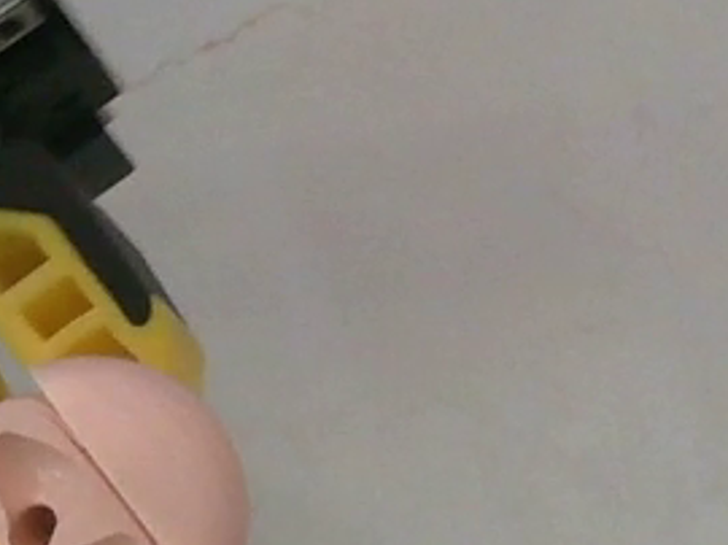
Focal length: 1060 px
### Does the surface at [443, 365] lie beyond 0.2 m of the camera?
Yes

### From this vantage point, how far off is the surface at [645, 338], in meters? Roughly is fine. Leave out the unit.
0.36

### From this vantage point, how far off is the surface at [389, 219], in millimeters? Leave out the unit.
416

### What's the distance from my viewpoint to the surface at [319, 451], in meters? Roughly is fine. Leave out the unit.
0.37

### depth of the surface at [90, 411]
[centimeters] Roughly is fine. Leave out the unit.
15

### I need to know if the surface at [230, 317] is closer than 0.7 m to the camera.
Yes

